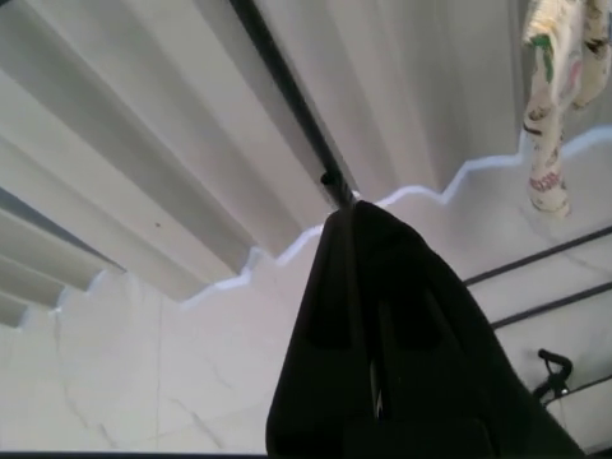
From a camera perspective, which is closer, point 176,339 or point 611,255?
point 611,255

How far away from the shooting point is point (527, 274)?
112.7cm

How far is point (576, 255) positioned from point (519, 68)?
0.536m

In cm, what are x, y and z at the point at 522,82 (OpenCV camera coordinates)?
(61.1, -41.8, 114.6)

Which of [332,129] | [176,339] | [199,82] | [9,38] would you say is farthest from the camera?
[176,339]

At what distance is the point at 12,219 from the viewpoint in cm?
132.5

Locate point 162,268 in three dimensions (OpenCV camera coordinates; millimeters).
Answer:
(-509, 139, 1478)

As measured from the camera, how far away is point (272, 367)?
1281 millimetres

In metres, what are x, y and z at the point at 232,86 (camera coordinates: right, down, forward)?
(-0.176, -0.343, 0.996)

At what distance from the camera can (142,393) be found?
1420 millimetres

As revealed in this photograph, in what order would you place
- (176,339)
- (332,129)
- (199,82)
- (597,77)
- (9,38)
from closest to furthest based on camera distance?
1. (597,77)
2. (9,38)
3. (199,82)
4. (332,129)
5. (176,339)

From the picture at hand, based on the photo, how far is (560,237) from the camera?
113.4 cm

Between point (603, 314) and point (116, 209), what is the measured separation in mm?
1361

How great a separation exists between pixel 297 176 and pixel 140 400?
3.038 ft

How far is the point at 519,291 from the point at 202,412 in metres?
1.021

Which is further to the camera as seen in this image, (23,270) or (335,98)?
(23,270)

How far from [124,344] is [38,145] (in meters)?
0.813

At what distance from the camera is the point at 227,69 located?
37.68 inches

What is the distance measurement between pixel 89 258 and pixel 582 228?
5.504 feet

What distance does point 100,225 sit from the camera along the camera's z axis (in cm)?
128.8

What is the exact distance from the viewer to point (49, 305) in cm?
172.5

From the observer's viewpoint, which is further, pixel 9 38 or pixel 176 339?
pixel 176 339

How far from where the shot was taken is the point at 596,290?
103.8 cm
